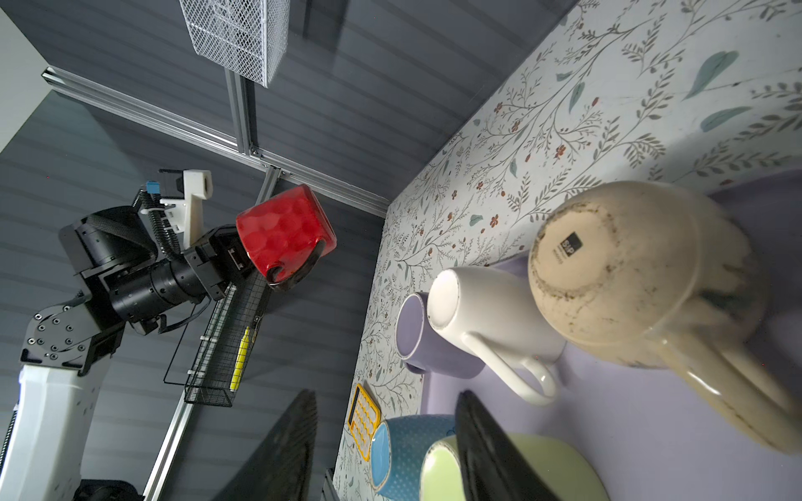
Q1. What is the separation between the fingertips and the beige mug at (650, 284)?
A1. That's about 12.9 cm.

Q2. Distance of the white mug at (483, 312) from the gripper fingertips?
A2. Distance is 15.1 cm.

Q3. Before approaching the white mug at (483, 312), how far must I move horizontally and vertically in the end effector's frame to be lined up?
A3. The gripper should go 7.9 cm right and 5.8 cm down.

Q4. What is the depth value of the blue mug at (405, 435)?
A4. It's 26.5 cm away.

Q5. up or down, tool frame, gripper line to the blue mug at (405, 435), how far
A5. Roughly 18.3 cm down.

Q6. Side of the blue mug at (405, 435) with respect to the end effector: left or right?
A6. Right, as far as I can tell.

